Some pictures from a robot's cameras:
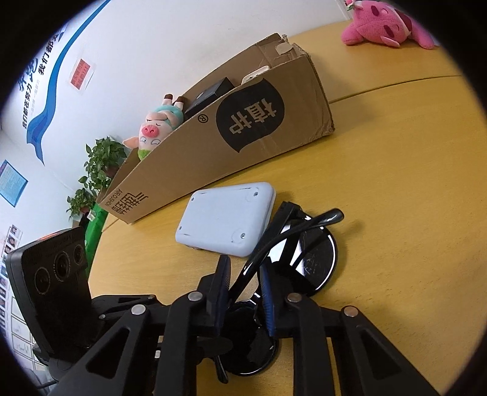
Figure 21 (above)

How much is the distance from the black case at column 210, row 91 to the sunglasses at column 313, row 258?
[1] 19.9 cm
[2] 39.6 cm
2
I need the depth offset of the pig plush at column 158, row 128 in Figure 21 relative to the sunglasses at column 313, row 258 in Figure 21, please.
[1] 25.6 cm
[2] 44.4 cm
1
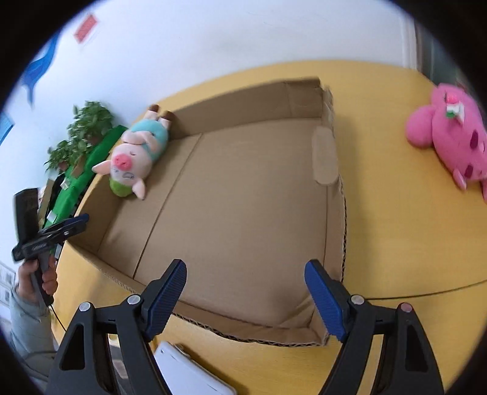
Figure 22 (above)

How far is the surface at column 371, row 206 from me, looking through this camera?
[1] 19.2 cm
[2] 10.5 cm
1
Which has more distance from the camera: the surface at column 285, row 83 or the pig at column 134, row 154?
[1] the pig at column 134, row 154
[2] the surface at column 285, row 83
1
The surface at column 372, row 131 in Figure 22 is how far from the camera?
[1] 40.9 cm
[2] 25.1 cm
2
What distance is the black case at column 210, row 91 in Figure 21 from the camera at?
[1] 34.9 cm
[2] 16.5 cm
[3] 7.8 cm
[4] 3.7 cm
1
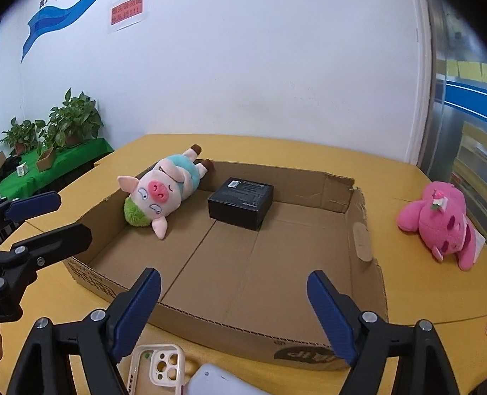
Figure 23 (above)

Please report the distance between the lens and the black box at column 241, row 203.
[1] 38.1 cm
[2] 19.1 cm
1
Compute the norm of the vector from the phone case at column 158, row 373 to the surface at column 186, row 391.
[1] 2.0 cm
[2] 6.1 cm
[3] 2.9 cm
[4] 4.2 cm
4
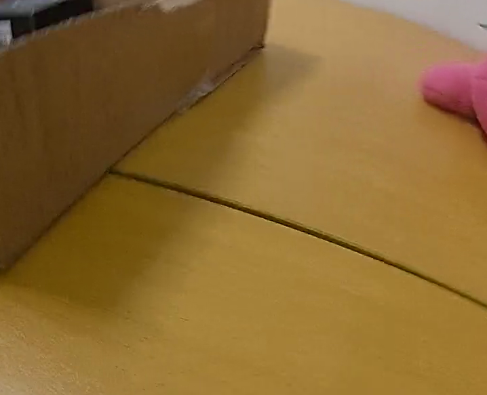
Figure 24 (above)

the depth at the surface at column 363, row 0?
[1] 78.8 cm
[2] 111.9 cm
1
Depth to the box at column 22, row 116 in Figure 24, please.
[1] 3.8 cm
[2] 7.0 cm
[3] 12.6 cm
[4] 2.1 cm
3
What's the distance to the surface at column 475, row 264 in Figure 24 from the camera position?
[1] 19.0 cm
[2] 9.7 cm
1
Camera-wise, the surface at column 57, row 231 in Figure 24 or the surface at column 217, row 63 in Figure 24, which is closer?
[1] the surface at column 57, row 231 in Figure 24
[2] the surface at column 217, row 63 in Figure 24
1
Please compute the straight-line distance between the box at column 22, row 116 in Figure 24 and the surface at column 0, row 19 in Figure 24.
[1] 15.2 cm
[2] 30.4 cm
2
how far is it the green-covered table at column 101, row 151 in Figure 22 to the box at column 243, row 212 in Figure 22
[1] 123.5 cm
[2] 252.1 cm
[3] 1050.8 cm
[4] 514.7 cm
1
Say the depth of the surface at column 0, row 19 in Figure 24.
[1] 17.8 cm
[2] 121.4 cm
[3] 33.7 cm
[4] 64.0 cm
3
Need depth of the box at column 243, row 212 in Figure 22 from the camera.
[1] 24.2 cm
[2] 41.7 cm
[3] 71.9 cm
1
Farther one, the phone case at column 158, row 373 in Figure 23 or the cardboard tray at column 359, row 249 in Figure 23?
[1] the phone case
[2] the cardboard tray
2
